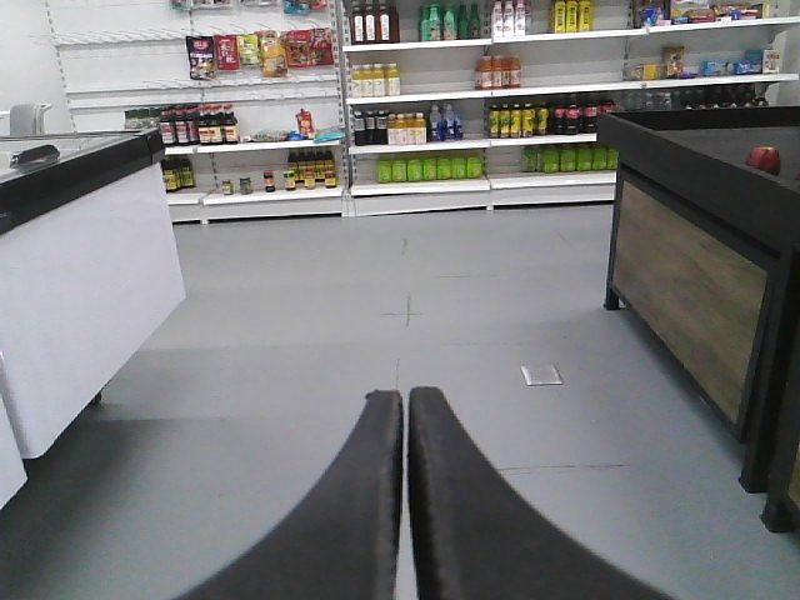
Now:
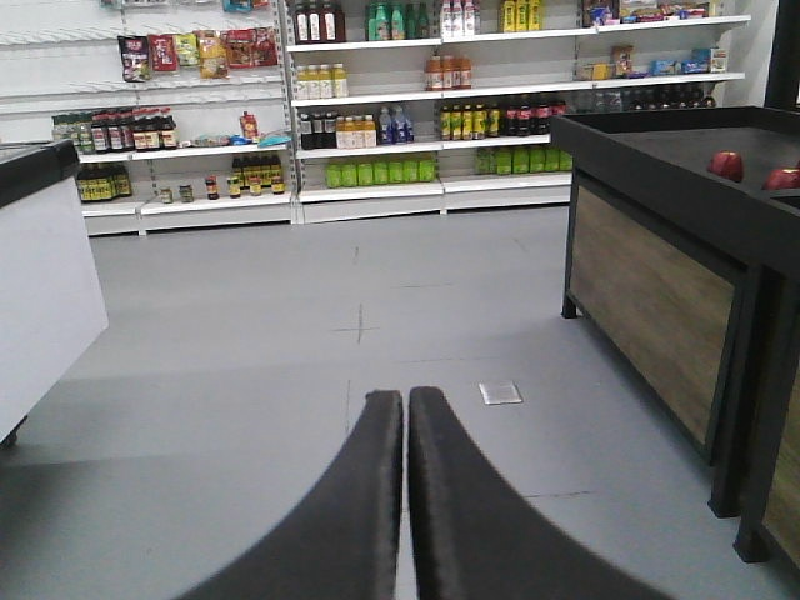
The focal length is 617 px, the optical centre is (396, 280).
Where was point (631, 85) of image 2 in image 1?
[682, 85]
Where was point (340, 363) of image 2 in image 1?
[390, 343]
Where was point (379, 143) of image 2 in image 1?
[429, 140]
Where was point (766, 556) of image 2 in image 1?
[792, 527]
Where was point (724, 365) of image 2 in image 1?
[756, 347]
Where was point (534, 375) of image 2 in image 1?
[574, 360]
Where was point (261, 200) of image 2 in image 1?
[315, 193]
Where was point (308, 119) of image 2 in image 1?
[361, 116]
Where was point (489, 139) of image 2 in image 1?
[537, 137]
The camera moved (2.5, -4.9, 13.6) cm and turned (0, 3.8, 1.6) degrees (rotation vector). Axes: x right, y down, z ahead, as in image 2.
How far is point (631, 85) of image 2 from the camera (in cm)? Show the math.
Same point in image 1: (682, 85)
Lens distortion: small
Without the rotation = (682, 85) rotated by (0, -3.8, -1.6) degrees = (628, 83)
Shift in x = 628 - 631 = -3 px, too small to triangulate
Depth ≈ 372.6 cm
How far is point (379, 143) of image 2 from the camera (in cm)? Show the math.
Same point in image 1: (429, 140)
Lens distortion: small
Without the rotation = (429, 140) rotated by (0, -3.8, -1.6) degrees = (384, 140)
Shift in x = 384 - 379 = 5 px, too small to triangulate
Depth ≈ 388.3 cm
